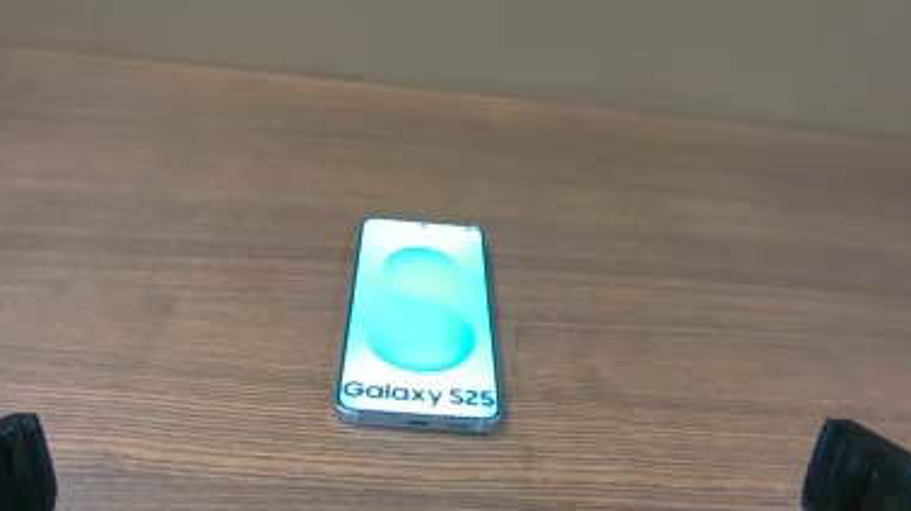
By how much, and which way, is the phone off to the side of the gripper?
Answer:
Left 11 millimeters.
How far in front of the end effector tip, along its axis, is the phone?
A: 124 millimeters
B: 341 millimeters
C: 75 millimeters
D: 206 millimeters
Answer:
D
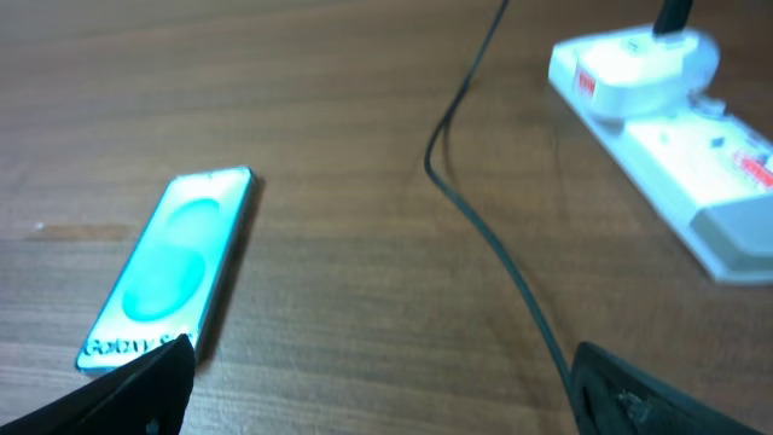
By how much, and which way, is the phone off to the side of the gripper?
A: right 125 millimeters
B: left 125 millimeters
Answer:
B
How far in front of the end effector tip, along its axis, is the phone?
A: 48 millimeters
B: 105 millimeters
Answer:
B
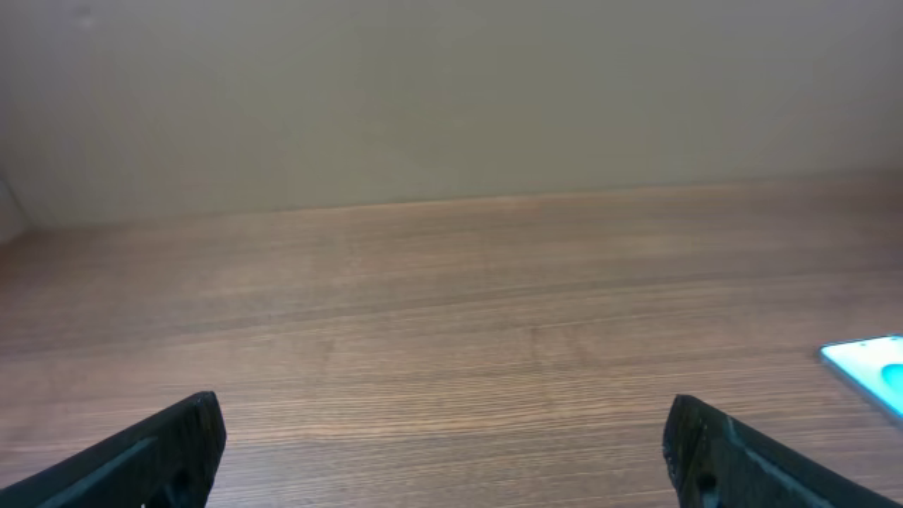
By how much, and which way, is the phone off to the side of the gripper?
A: right 290 millimeters
B: left 290 millimeters
Answer:
A
How far in front of the end effector tip, along its axis, is the phone?
A: 182 millimeters
B: 83 millimeters
C: 122 millimeters
Answer:
A
